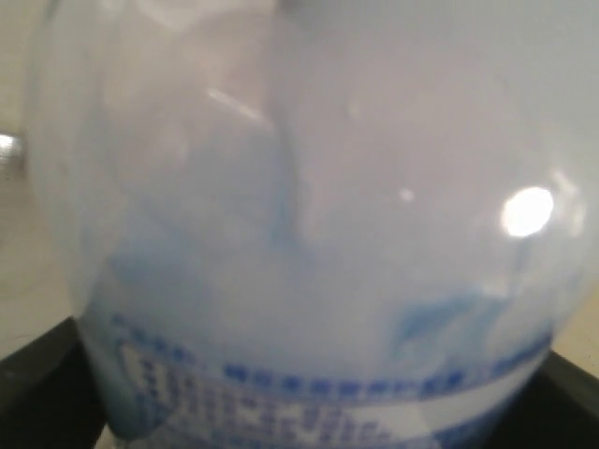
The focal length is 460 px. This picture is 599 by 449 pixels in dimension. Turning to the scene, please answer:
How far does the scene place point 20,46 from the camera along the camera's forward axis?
13.63 inches

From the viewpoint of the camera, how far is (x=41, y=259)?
0.223 m

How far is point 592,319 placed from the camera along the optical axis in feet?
1.083

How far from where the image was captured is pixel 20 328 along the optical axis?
0.195m

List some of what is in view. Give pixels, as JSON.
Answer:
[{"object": "bottle", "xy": [309, 224]}]
